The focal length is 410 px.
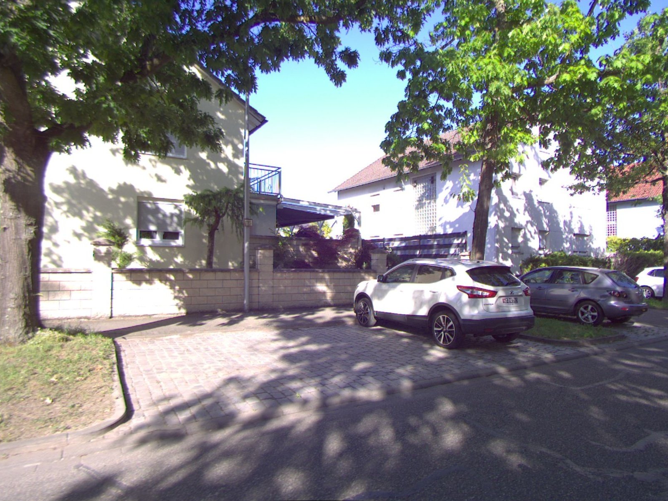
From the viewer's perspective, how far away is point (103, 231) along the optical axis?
10957 mm

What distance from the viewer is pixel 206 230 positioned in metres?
12.8

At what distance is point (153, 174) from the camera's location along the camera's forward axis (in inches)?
492

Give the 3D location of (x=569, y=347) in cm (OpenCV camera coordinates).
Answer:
(438, 174, 781)

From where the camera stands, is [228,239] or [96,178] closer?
[96,178]

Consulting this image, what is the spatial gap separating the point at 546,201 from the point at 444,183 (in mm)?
5689

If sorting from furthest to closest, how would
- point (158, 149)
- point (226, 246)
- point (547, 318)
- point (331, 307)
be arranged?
point (226, 246) > point (331, 307) > point (547, 318) > point (158, 149)

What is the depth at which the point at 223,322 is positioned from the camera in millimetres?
8854

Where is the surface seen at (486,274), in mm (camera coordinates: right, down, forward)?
(2740, 416, 7507)

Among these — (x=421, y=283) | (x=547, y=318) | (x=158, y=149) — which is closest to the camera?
(x=158, y=149)

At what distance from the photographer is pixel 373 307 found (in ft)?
31.5

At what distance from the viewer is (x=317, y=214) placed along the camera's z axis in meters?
17.1

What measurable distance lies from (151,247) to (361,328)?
7.18m

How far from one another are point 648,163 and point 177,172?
18.0 metres

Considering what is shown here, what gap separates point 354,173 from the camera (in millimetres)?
32931

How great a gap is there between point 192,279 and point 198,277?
15 centimetres

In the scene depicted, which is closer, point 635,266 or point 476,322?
point 476,322

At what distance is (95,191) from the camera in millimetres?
11617

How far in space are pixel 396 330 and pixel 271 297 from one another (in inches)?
160

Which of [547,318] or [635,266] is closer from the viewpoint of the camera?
[547,318]

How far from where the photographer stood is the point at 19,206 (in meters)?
5.77

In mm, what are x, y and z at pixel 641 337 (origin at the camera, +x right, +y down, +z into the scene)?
(6521, 1793, 8960)

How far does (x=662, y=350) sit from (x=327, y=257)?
34.2 feet
